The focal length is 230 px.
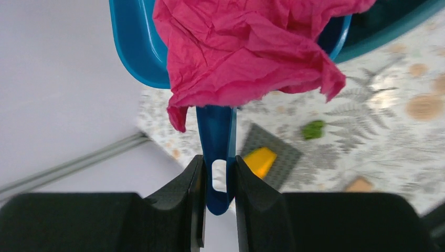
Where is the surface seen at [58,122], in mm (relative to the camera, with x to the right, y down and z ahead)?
(-398, -14, 539)

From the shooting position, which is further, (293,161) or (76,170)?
(76,170)

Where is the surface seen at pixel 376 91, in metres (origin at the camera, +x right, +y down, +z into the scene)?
(0.249, -0.059, 0.364)

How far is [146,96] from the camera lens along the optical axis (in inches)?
28.01

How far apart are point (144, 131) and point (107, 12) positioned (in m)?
0.392

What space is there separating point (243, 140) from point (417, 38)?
0.357 metres

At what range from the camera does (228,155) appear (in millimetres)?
125

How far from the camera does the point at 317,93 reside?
41.7cm

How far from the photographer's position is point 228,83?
0.349 ft

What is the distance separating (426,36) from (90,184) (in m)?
0.775

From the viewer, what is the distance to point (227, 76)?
0.105 meters

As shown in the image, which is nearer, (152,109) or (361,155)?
(361,155)

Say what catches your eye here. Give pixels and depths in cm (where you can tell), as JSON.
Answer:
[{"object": "blue dustpan", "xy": [215, 133], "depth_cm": 12.5}, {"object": "green scrap", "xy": [313, 129], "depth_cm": 43.1}, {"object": "large magenta paper wad", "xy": [246, 52]}]

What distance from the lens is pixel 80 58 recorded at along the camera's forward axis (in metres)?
0.496

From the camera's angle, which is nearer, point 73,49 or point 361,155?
point 361,155

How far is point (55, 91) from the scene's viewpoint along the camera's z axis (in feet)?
1.613

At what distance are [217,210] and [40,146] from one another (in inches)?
23.41

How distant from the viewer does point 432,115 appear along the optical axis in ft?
1.094
